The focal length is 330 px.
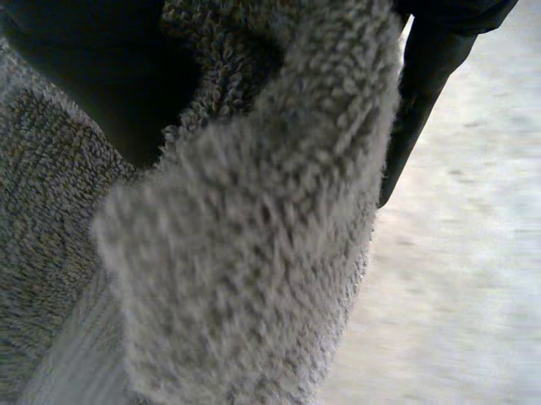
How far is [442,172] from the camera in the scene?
1.989 ft

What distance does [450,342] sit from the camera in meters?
0.48

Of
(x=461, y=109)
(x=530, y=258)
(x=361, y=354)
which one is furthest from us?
(x=461, y=109)

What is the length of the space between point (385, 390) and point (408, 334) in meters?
0.08

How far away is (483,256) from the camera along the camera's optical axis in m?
0.55

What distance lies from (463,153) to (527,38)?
0.46m

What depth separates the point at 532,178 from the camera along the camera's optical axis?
630 mm

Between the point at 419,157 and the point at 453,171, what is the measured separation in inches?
2.64

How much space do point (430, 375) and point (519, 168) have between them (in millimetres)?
440

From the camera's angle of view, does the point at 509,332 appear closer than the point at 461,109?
Yes

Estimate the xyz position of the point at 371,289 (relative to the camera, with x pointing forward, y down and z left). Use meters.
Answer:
(0.497, 0.135, -0.155)

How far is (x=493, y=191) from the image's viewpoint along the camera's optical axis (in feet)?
1.98

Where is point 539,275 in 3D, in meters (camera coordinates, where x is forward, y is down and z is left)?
(0.545, 0.125, -0.449)

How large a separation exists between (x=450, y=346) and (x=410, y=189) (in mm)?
253

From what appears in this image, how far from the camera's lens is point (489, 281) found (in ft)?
1.73

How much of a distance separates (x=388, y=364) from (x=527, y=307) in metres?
0.26

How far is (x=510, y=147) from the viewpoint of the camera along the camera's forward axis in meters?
0.66

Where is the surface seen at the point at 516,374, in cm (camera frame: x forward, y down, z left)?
(47.3, 25.1, -35.6)

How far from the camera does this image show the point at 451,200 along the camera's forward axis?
0.58m

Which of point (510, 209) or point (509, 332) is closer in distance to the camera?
point (509, 332)

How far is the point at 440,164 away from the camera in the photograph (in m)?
0.61

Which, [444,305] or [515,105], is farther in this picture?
[515,105]

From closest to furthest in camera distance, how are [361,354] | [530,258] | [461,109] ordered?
[361,354], [530,258], [461,109]
